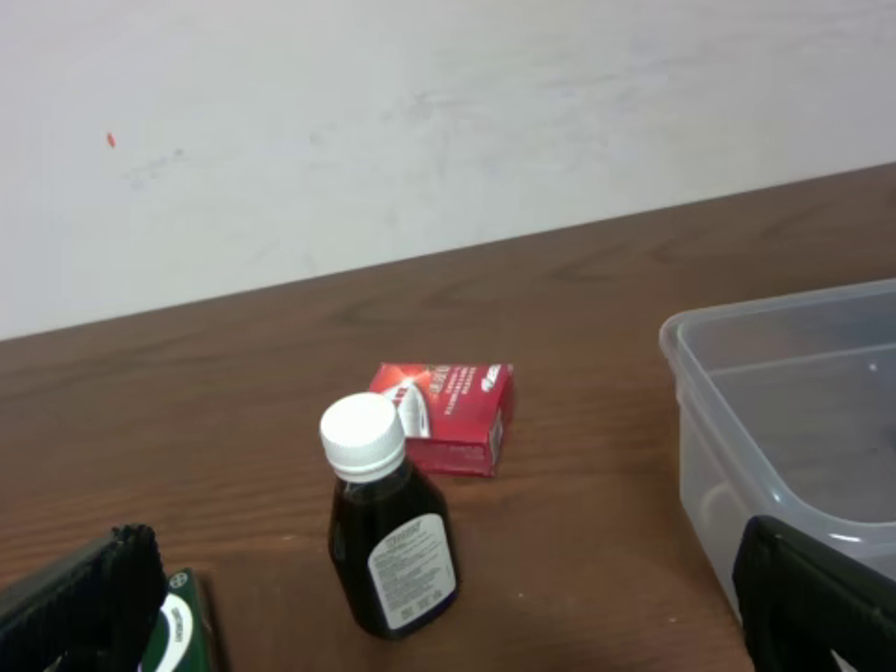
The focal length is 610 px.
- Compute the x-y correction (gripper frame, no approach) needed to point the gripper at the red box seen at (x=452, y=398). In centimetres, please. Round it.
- 1 cm right, 11 cm down
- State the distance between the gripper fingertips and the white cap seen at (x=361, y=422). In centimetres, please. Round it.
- 13 cm
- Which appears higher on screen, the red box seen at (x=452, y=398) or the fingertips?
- the red box seen at (x=452, y=398)
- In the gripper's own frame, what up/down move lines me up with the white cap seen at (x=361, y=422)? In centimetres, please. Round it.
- 5 cm down
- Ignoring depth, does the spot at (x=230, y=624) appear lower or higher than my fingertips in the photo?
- lower
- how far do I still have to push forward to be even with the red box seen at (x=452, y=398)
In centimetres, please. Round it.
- 23 cm
